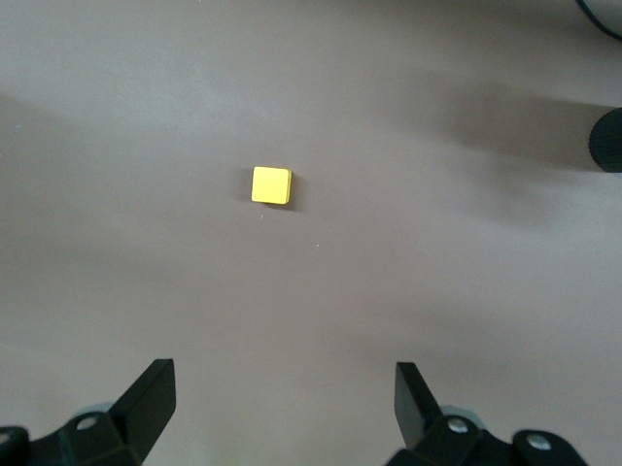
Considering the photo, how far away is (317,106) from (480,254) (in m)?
0.34

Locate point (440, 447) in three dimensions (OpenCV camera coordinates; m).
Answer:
(0.033, 0.055, 0.096)

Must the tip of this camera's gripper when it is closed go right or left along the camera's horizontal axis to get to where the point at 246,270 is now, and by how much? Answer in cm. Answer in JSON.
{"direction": "left", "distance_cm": 9.7}

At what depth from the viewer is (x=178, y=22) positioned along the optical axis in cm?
55.7

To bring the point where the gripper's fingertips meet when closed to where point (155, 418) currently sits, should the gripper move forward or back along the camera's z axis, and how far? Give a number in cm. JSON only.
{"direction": "back", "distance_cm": 3.0}

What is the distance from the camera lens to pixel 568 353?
1.990 ft

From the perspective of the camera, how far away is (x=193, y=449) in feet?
2.14

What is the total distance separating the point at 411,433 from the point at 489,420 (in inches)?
24.22

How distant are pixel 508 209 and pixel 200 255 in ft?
1.61

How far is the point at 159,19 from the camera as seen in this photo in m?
0.56

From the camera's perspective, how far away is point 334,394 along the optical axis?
0.63 metres

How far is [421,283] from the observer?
59.9 cm

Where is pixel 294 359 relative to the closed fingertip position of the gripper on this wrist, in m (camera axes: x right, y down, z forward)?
(-0.020, 0.148, 0.459)

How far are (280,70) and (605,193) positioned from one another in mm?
531

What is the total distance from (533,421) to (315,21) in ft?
2.40

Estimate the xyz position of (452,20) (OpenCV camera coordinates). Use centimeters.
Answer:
(20.3, -31.3, 54.5)

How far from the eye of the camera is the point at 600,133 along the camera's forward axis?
539 millimetres

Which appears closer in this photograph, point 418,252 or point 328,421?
point 418,252

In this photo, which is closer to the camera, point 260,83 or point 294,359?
point 260,83

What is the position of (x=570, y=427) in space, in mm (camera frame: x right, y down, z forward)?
(431, 323, 623)

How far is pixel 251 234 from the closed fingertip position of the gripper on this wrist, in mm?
446

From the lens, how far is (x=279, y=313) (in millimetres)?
613

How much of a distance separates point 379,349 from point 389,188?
26.3 centimetres

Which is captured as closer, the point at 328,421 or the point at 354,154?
the point at 354,154

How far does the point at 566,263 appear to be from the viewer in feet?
1.93
